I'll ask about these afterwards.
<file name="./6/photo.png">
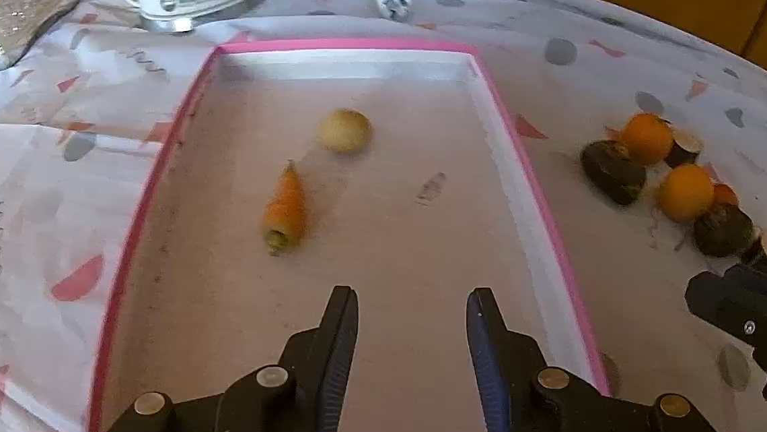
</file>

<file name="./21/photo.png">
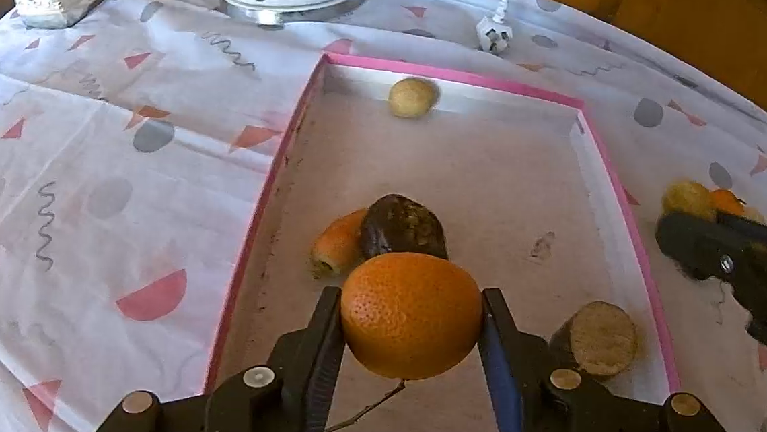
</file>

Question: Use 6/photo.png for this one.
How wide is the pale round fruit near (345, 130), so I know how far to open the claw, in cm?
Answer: 3.1 cm

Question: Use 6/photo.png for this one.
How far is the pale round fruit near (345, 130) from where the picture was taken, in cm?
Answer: 23.0 cm

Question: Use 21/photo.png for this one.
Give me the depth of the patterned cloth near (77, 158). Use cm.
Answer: 20.6 cm

